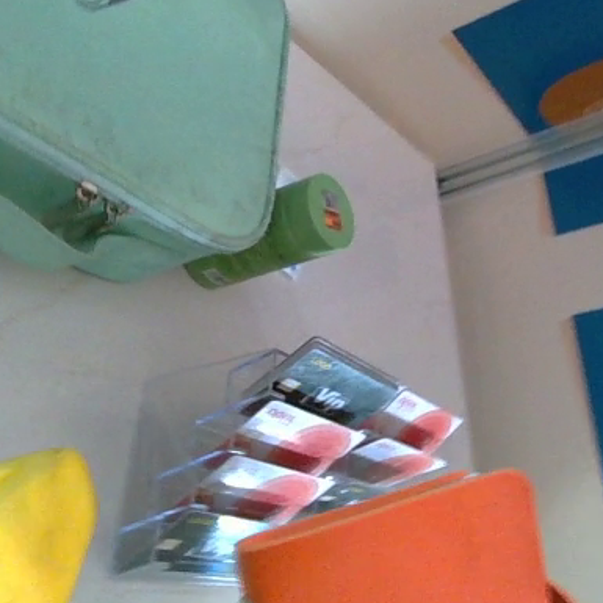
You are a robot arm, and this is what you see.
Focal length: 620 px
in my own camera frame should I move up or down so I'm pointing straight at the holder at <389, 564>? down
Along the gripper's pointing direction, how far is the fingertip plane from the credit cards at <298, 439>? 192 millimeters
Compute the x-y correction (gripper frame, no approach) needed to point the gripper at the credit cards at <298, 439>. left 53 millimeters, down 170 millimeters
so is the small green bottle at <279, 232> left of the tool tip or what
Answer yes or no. yes
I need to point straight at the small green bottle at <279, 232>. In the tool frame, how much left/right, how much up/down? left 69 millimeters, down 78 millimeters
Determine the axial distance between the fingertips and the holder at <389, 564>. 27 millimeters
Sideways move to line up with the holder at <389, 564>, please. left 2 millimeters
